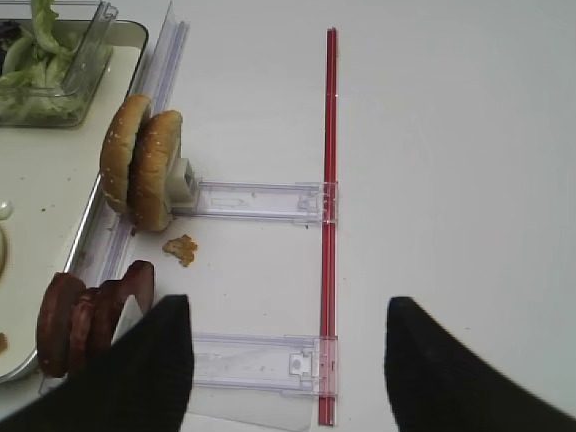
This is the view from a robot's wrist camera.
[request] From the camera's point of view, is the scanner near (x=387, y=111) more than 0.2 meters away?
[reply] No scanner in view, so I can't say.
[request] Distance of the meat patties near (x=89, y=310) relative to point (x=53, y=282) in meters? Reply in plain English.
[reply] From point (x=53, y=282) to the meat patties near (x=89, y=310) it is 0.027 meters.
